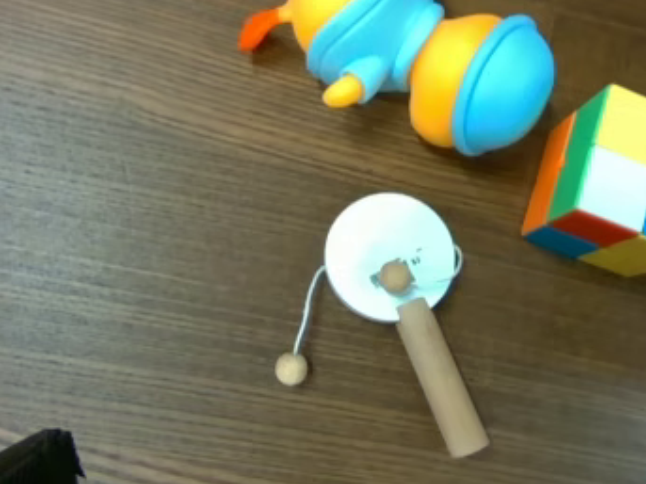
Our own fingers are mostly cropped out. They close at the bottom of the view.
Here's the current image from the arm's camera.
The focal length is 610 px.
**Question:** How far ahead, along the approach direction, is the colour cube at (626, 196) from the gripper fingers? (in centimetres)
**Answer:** Approximately 12.4 centimetres.

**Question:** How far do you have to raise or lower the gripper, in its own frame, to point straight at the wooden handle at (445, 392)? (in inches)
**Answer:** Go 2.9 inches down.

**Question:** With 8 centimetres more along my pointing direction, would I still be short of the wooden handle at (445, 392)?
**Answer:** yes

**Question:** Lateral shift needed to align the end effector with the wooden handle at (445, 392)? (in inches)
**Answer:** 1.0 inches right, roughly.

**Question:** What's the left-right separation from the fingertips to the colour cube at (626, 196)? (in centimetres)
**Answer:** For the colour cube at (626, 196): 8.6 centimetres right.

